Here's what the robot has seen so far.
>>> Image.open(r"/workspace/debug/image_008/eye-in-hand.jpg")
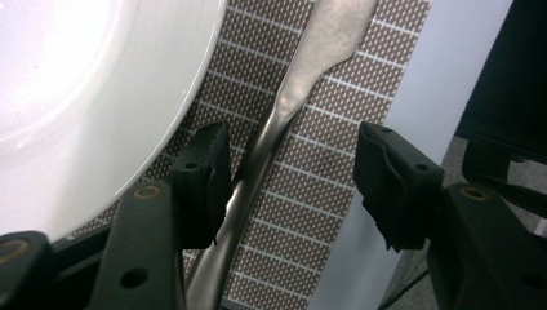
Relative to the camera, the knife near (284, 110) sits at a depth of 10.9 centimeters.
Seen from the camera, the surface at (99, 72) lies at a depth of 10.5 centimeters.
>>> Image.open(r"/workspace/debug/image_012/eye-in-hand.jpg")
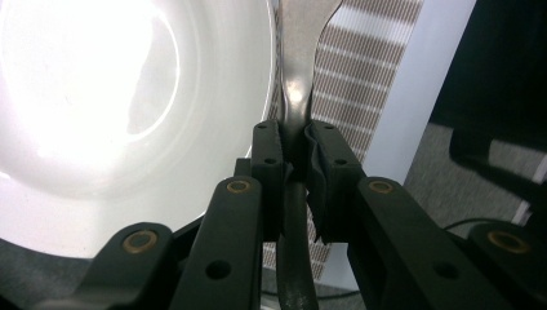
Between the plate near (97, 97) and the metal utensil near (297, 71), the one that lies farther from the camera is the plate.
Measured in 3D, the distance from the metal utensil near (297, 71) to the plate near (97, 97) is 13.2 centimeters.
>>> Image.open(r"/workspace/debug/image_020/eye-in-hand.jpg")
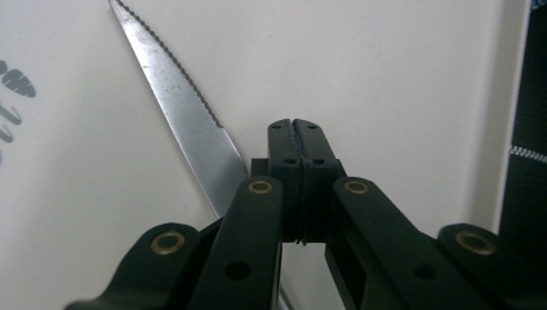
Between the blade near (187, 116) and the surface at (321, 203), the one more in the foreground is the surface at (321, 203).
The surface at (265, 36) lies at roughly 13.3 centimeters from the camera.
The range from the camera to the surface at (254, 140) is 12.6 centimeters.
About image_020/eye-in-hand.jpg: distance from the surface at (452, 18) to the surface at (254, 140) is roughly 12.7 centimeters
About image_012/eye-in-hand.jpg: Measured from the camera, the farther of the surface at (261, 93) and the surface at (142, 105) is the surface at (142, 105).
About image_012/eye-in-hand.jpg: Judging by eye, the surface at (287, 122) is 10.3 centimeters from the camera.
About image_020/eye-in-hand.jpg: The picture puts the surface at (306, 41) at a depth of 13.6 centimeters.
